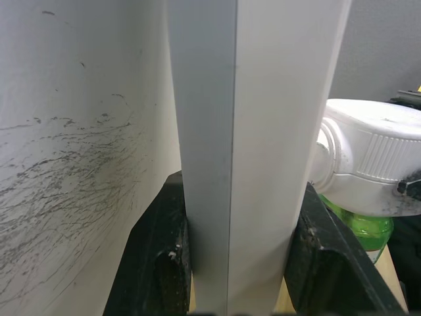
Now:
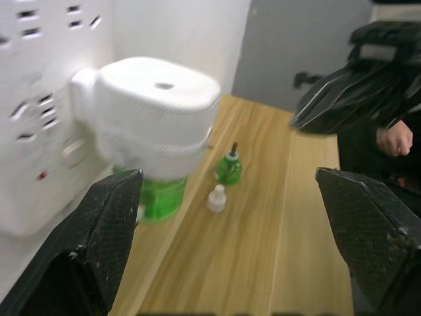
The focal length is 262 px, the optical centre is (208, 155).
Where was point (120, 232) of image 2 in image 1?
on the gripper
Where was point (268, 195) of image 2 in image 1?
hidden
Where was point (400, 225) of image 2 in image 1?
on the gripper
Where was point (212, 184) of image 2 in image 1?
hidden
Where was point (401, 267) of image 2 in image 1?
on the gripper
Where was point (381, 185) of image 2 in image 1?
on the gripper
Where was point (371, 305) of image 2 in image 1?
on the gripper
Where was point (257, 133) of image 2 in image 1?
hidden
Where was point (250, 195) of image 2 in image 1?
hidden
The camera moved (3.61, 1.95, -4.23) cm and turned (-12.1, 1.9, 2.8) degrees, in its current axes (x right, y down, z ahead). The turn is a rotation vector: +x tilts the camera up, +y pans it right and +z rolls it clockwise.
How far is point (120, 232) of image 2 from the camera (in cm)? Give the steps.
Same point in image 1: it moves with the camera, so can't triangulate
Estimated depth ≈ 7.6 cm
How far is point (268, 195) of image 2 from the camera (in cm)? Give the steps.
Same point in image 1: hidden, so can't triangulate
Estimated depth ≈ 38.8 cm
